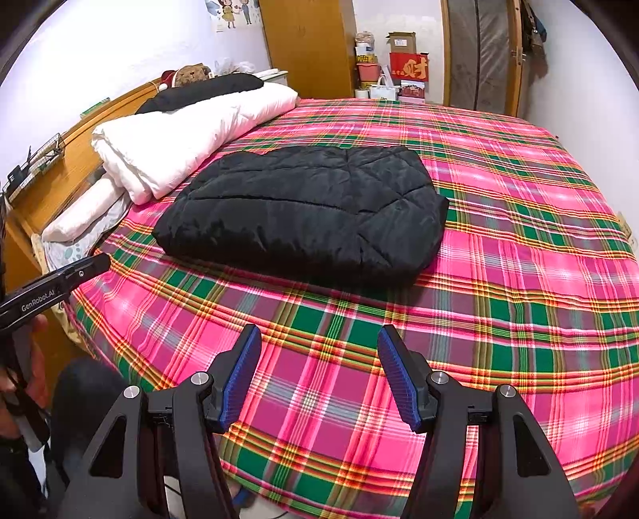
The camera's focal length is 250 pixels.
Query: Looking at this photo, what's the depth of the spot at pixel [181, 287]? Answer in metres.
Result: 0.383 m
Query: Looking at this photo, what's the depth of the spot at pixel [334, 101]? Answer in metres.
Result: 1.068 m
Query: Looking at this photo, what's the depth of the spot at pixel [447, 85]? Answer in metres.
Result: 1.809 m
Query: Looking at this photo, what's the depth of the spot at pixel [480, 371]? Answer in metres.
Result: 0.228 m
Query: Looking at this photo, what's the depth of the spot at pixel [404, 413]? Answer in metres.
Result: 0.073 m
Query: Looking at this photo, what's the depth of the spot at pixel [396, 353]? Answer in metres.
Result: 0.093 m
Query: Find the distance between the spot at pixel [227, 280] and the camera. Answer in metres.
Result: 0.381 m
